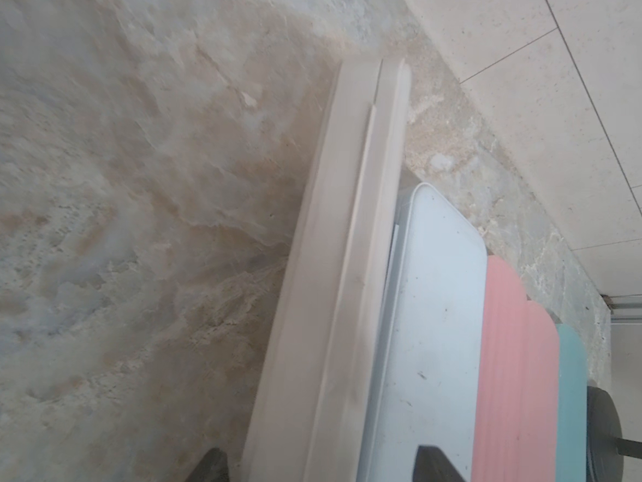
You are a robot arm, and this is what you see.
The scene depth at the point at (244, 464) is 92mm.
Measured from the camera, the farther of the point at (504, 357) and the point at (172, 380) is the point at (504, 357).
The z-distance from the camera to the point at (627, 16) is 274mm.
The distance of the point at (172, 160) from the point at (190, 186) is about 12mm.
From the viewpoint of this photo, the point at (197, 385) is 147mm away.
As far as I can tell, the point at (190, 186) is 158mm from the camera.
